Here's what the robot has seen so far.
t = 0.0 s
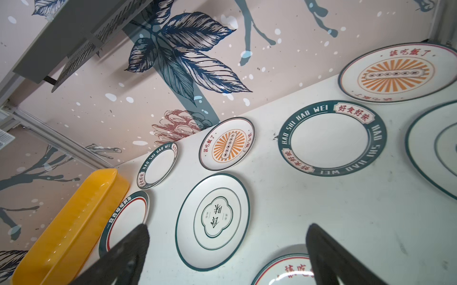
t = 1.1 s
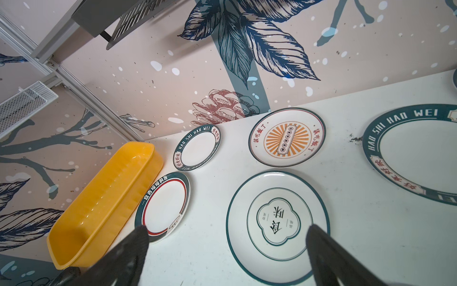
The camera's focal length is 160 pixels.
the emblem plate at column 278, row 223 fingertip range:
24 cm
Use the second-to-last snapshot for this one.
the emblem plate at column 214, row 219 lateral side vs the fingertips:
Left
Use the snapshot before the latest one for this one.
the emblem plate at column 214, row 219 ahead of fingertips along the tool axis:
17 cm
